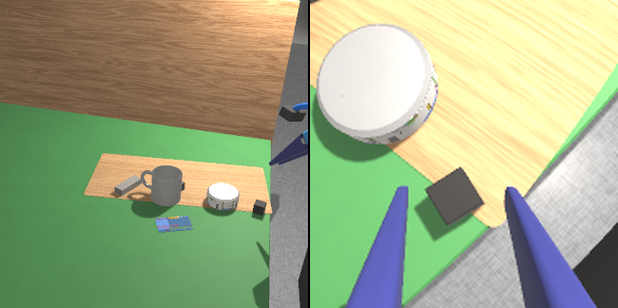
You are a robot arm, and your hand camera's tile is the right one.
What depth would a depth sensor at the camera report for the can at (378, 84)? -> 24.5 centimetres
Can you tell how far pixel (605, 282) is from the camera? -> 59.4 centimetres
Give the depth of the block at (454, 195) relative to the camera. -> 23.7 centimetres
